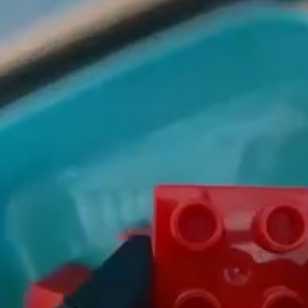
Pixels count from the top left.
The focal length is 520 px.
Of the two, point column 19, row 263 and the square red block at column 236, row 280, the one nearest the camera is the square red block at column 236, row 280.
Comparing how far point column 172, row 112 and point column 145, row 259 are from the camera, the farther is point column 172, row 112.
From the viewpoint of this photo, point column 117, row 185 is 25 cm away.
